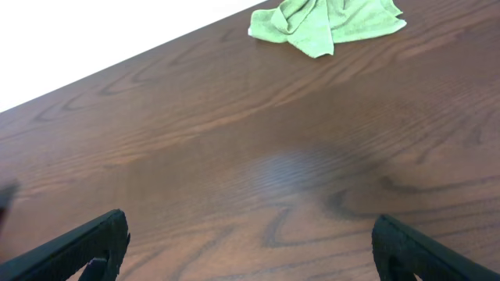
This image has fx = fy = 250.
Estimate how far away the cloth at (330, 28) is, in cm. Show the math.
Actual span ≈ 29.1 cm
Opposite edges: (249, 28), (400, 28)
Apparent span = 400 - 249 = 151 px
Distance from the camera = focal length × actual span / apparent span = 250 × 29.1 / 151 = 48.2 cm
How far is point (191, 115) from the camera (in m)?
0.496
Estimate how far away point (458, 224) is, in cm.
28.1
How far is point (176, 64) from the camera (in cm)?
60.4
